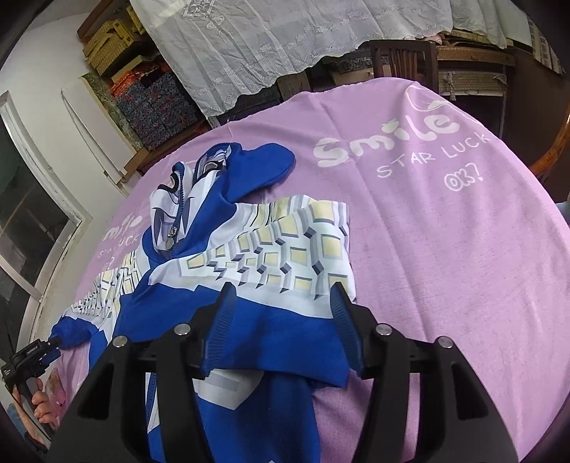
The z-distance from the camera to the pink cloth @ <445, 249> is 0.14 m.
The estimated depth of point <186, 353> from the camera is 0.07 m.
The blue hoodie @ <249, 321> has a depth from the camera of 0.15 m.
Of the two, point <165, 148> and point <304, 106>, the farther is point <165, 148>.
